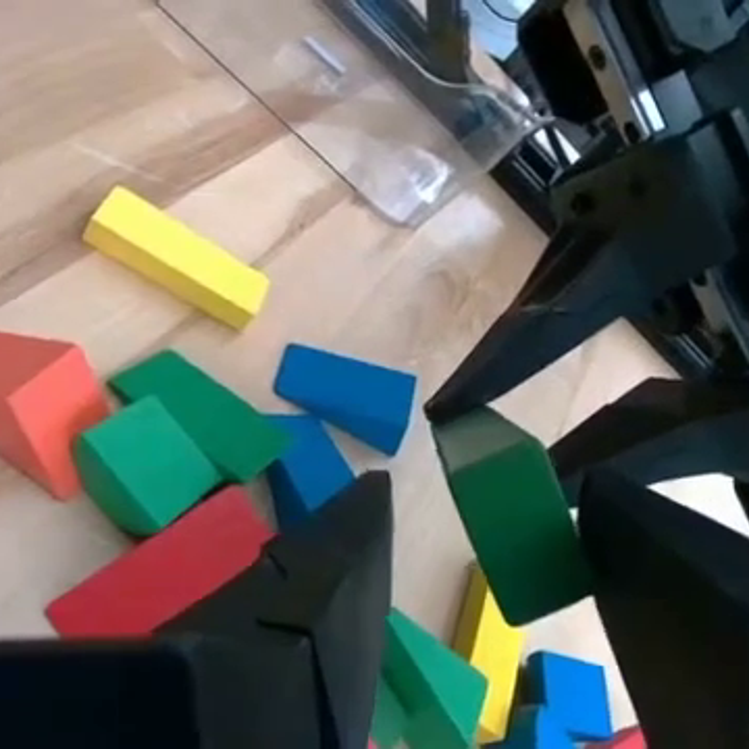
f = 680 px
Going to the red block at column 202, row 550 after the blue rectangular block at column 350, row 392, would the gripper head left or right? left
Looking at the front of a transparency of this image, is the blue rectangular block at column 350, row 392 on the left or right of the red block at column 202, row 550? right
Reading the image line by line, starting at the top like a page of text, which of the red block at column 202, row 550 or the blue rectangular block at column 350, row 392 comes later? the red block
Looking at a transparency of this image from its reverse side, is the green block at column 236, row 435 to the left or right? right
